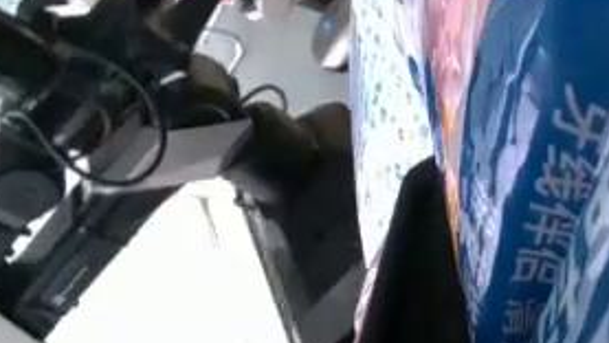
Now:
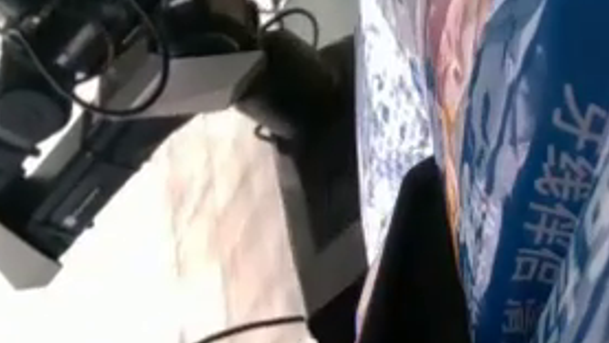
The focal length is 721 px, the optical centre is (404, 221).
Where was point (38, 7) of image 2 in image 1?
[37, 90]
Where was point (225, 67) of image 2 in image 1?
[216, 136]
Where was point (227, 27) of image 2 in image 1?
[216, 99]
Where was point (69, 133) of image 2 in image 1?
[58, 212]
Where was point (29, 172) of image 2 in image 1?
[16, 256]
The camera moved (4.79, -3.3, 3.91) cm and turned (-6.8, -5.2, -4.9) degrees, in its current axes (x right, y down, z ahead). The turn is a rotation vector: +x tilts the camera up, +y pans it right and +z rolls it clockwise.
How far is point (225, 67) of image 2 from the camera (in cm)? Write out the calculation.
In image 1: (216, 136)
Lens distortion: small
With the camera's turn undone = (216, 136) rotated by (6.8, 5.2, 4.9) degrees = (293, 37)
Shift in x = 293 - 225 = 68 px
Pixels from centre = 293 - 404 = -111 px
Depth = (focal length · move right - pixels from centre · move ahead) / shift = (721 · 4.79 - (-111) · 3.91) / 68 = (3453.59 - (-434.01)) / 68 = 3887.6 / 68 = 57.2 cm
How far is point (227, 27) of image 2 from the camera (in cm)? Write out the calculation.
In image 1: (216, 99)
Lens distortion: small
With the camera's turn undone = (216, 99) rotated by (6.8, 5.2, 4.9) degrees = (295, -1)
Shift in x = 295 - 227 = 68 px
Pixels from centre = 295 - 404 = -109 px
Depth = (focal length · move right - pixels from centre · move ahead) / shift = (721 · 4.79 - (-109) · 3.91) / 68 = (3453.59 - (-426.19)) / 68 = 3879.78 / 68 = 57.1 cm
